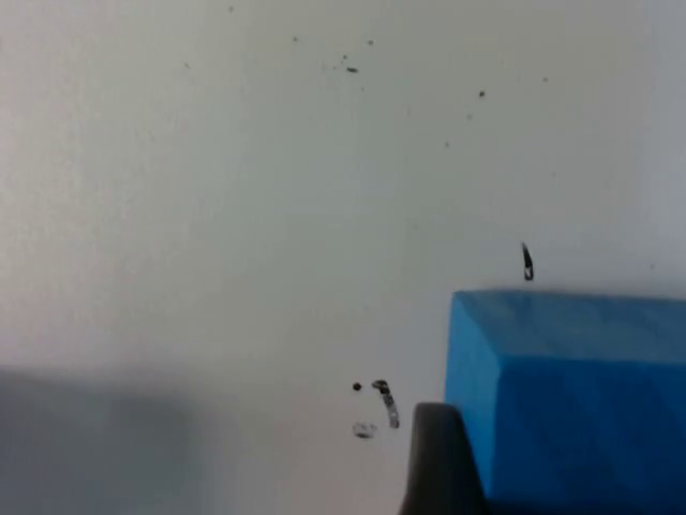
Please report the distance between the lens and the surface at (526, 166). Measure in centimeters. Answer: 13
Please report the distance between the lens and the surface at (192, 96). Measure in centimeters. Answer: 14
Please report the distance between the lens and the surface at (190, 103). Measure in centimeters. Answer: 14
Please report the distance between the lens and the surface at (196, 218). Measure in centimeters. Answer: 15
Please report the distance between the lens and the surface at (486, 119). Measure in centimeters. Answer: 13
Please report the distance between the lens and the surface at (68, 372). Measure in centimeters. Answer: 16
